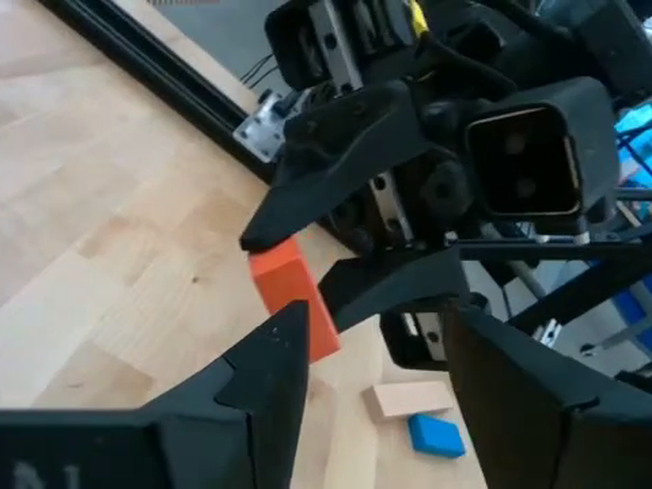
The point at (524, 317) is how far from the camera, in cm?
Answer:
57 centimeters
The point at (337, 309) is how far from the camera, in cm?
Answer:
15 centimeters
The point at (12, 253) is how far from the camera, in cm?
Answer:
27 centimeters
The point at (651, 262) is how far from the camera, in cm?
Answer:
49 centimeters
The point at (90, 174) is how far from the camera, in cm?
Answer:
35 centimeters
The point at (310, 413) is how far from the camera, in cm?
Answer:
34 centimeters
